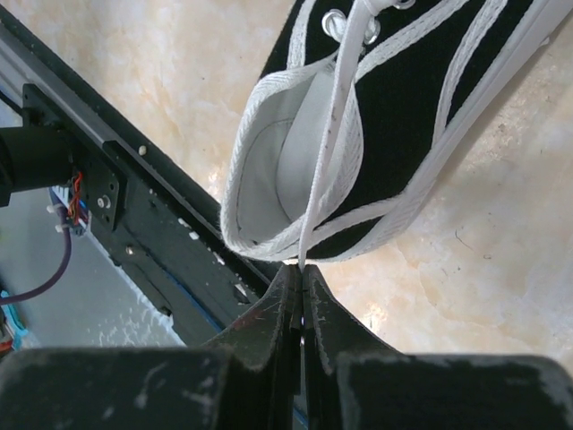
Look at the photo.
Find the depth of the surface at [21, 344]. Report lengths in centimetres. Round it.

The camera is 75 centimetres from the surface at [21, 344].

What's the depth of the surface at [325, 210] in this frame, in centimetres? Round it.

About 15 centimetres.

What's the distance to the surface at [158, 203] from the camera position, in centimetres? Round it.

The surface at [158, 203] sits about 36 centimetres away.

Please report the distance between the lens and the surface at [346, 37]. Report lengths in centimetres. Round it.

About 12 centimetres.

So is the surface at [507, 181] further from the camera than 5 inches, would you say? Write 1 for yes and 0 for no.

1

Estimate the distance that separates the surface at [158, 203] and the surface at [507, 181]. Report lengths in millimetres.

Best guess: 285 millimetres.

